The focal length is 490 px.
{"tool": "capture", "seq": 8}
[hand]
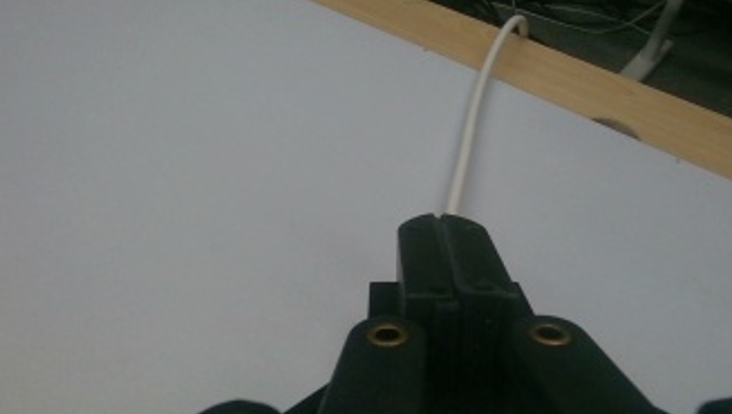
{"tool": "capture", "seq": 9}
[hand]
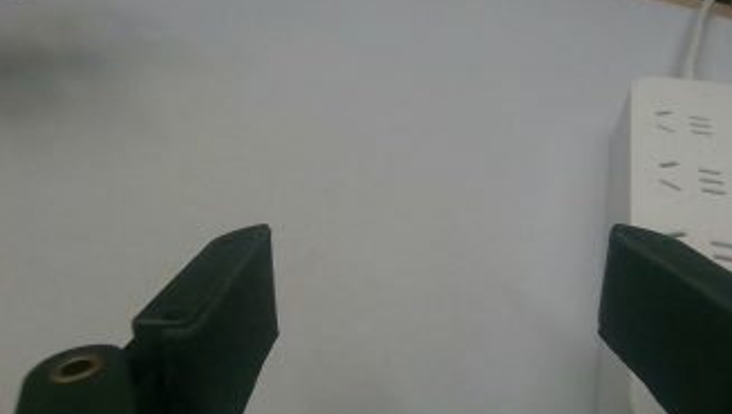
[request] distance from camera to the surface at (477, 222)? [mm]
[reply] 209
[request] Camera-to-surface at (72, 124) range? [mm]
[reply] 289
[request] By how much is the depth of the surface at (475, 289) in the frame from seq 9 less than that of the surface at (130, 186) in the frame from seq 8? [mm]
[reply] 113
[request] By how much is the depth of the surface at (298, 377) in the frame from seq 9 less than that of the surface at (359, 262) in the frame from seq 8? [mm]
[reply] 102
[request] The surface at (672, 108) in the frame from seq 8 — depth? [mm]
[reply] 363
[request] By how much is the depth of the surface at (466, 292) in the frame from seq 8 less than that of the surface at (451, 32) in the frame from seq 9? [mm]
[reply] 300
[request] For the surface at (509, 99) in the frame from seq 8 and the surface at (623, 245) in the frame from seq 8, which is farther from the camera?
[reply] surface at (509, 99) in the frame from seq 8
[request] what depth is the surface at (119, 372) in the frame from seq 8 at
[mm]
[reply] 220
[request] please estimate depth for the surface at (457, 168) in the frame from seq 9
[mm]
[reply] 239
